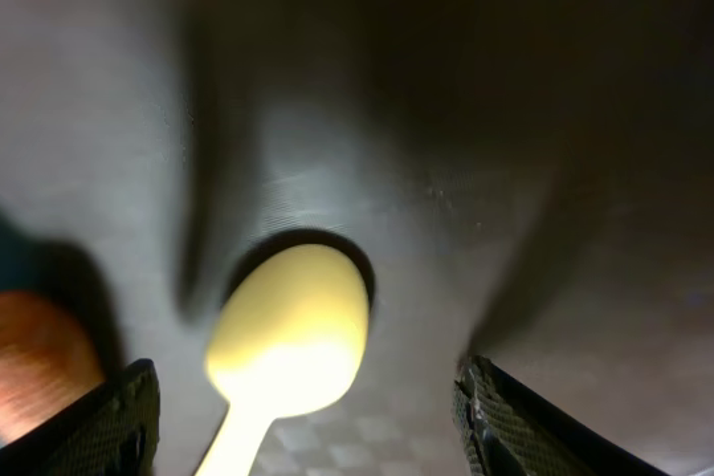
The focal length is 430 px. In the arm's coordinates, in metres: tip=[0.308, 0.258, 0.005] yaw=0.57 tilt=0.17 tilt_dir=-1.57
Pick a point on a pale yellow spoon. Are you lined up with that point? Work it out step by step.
Pale yellow spoon: at (288, 342)
Spot straight below the gripper: (299, 394)
Error right in the image ~ -0.002 m
Error up in the image ~ 0.020 m
Image right, in the arm's axes = (cos(yaw), sin(yaw)) = (cos(0.57), sin(0.57)) = (0.842, 0.540)
Image up, in the arm's axes = (-sin(yaw), cos(yaw)) = (-0.540, 0.842)
Move = error right * image right + error up * image up = -0.002 * (0.842, 0.540) + 0.020 * (-0.540, 0.842) = (-0.012, 0.016) m
Target = tip + move = (0.308, 0.258) + (-0.012, 0.016) = (0.296, 0.274) m
Length of the move = sqrt((-0.012)**2 + 0.016**2) = 0.02000 m
Lined up (within 0.02 m)? 0.02000 >= 0.02, so no
